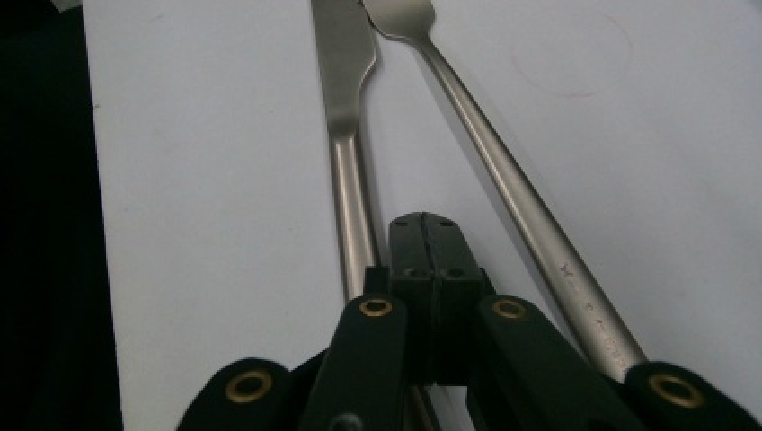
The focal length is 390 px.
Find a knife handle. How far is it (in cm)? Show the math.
Pixel: (358, 246)
Edge pixels: (336, 218), (371, 214)
Size in pixels = sqrt((371 - 336)**2 + (218 - 214)**2) = 35 px
Physical size ~ 1.1 cm
Depth = focal length * physical size / size in pixels = 390 * 1.1 / 35 = 12.3 cm
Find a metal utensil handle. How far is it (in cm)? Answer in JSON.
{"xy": [615, 354], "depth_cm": 9.7}
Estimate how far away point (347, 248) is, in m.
0.115
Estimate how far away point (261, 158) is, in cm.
13.3
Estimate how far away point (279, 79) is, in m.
0.144
